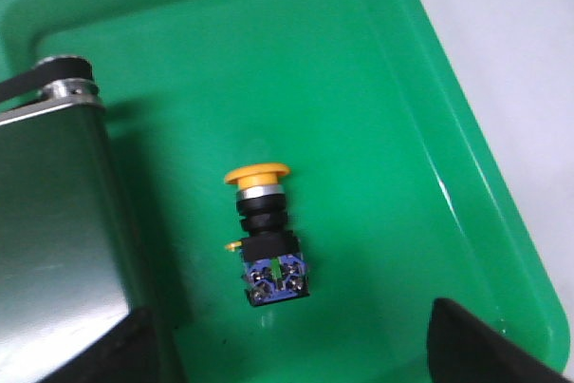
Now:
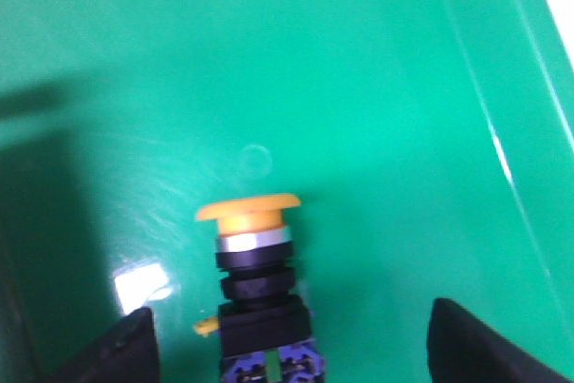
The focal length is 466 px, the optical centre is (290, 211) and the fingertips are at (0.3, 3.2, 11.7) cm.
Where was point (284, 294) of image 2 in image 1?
[281, 227]
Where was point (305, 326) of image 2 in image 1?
[294, 245]
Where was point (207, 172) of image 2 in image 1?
[229, 156]
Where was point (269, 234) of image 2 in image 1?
[270, 187]
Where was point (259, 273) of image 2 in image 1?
[265, 210]
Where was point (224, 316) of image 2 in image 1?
[244, 239]
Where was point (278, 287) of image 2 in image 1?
[277, 220]
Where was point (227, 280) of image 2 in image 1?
[244, 220]
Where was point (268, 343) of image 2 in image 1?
[271, 253]
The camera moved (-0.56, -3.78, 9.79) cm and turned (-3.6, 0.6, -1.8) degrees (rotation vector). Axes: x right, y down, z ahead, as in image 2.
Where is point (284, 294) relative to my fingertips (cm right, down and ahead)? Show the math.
In image 1: (281, 227)
Lens distortion: small
Corrected for the turn = (281, 227) rotated by (3.6, -0.6, 1.8) degrees = (276, 197)
Shift in y = 197 - 294 = -97 px
Pixels from centre = 197 - 211 = -14 px
Depth = (focal length * move down - pixels from centre * move ahead) / shift = (466 * (-3.78) - (-14) * 9.79) / (-97) = (-1761.48 - (-137.06)) / (-97) = -1624.42 / (-97) = 16.7 cm
Right of the camera = (x - centre x) * depth / focal length = (284 - 290) * 16.7 / 466 = -0.2 cm
Down from the camera = (y - centre y) * depth / focal length = (294 - 211) * 16.7 / 466 = 3.0 cm
Offset = (right, down, depth) - fingertips = (-0.2, 3.0, 16.7) - (0.3, 3.2, 11.7) = (-0.5, -0.2, 5.0) cm
Between the fingers? no
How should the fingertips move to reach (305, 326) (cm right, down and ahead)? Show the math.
In image 1: (294, 245)
Lens distortion: small
Corrected for the turn = (294, 245) rotated by (3.6, -0.6, 1.8) degrees = (289, 216)
Shift in y = 216 - 326 = -110 px
Pixels from centre = 216 - 211 = 5 px
Depth = (focal length * move down - pixels from centre * move ahead) / shift = (466 * (-3.78) - 5 * 9.79) / (-110) = (-1761.48 - 48.95) / (-110) = -1810.43 / (-110) = 16.5 cm
Right of the camera = (x - centre x) * depth / focal length = (305 - 290) * 16.5 / 466 = 0.5 cm
Down from the camera = (y - centre y) * depth / focal length = (326 - 211) * 16.5 / 466 = 4.1 cm
Offset = (right, down, depth) - fingertips = (0.5, 4.1, 16.5) - (0.3, 3.2, 11.7) = (0.2, 0.9, 4.8) cm
Between the fingers? no
